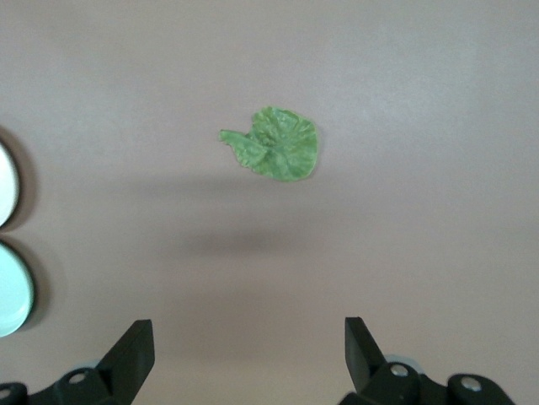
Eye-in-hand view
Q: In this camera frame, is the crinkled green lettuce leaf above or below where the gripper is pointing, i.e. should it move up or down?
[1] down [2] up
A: [2]
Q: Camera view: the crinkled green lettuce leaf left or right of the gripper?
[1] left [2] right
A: [2]
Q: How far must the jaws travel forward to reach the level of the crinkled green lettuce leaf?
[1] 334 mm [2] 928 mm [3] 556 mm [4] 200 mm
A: [1]
